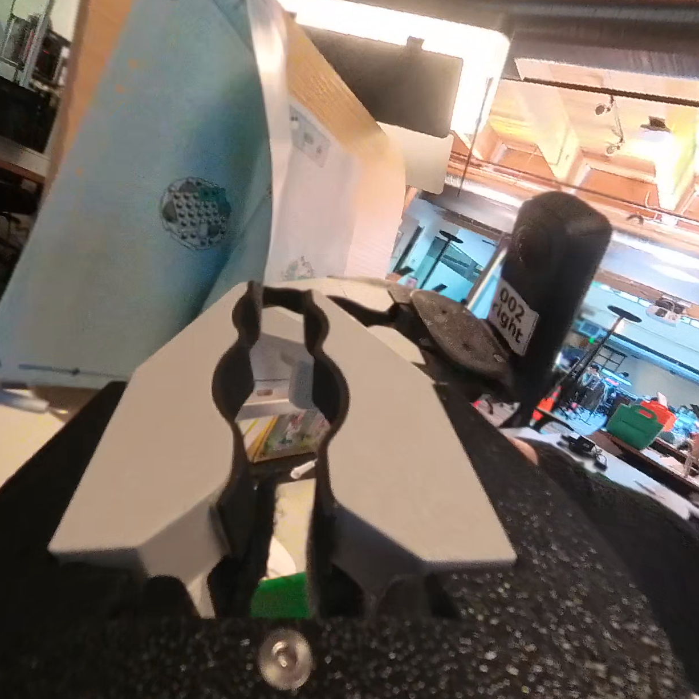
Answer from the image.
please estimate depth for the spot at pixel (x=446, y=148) Approximately 19.4 in.
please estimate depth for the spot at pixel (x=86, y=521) Approximately 2.5 in.
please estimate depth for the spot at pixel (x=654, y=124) Approximately 164.8 in.
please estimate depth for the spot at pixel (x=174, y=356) Approximately 3.8 in.
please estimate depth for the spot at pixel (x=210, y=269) Approximately 7.7 in.
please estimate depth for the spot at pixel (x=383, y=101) Approximately 15.9 in.
